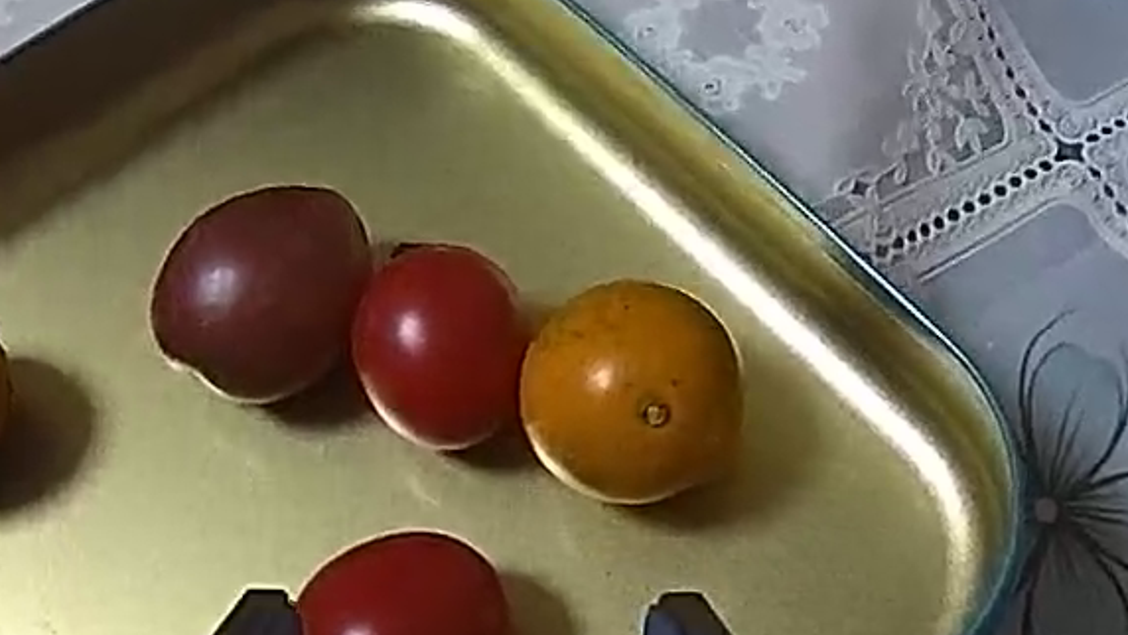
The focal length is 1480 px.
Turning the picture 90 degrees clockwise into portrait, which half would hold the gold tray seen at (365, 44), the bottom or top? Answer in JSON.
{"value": "top"}

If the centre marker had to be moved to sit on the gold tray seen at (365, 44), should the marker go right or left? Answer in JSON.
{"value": "left"}

